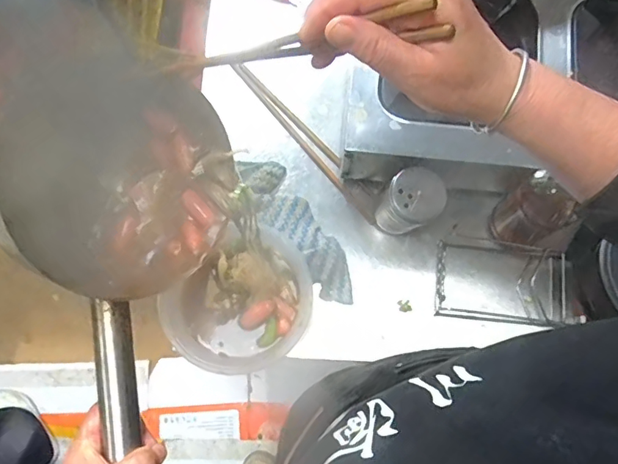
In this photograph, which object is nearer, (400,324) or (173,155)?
(173,155)

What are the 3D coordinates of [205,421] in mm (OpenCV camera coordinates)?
(-279, 511, 1318)

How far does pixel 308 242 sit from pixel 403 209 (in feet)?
0.406

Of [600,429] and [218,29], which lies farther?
[218,29]

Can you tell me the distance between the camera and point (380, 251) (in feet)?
2.100

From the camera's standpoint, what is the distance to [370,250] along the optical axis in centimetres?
63.9

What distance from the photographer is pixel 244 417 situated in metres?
1.318

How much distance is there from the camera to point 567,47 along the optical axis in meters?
0.570

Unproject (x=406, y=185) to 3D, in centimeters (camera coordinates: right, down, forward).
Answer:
(11.2, -5.4, 56.0)

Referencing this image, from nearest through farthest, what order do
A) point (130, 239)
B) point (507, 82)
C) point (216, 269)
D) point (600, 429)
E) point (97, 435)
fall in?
point (600, 429) < point (507, 82) < point (97, 435) < point (130, 239) < point (216, 269)

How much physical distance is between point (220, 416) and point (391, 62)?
123.5 cm

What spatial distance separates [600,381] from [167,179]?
383 mm

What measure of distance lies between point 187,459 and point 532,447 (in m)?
1.261

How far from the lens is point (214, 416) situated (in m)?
1.321

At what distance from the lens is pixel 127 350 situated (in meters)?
0.418

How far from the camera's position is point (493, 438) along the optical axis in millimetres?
220

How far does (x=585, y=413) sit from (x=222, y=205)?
337 mm

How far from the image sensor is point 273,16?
713 mm

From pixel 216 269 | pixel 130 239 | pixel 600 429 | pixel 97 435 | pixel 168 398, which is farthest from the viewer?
pixel 168 398

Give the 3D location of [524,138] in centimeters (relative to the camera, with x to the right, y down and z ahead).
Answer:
(13.8, -6.0, 31.3)

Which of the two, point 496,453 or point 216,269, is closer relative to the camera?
point 496,453

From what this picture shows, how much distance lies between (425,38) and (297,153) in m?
0.416

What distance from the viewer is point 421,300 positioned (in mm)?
619
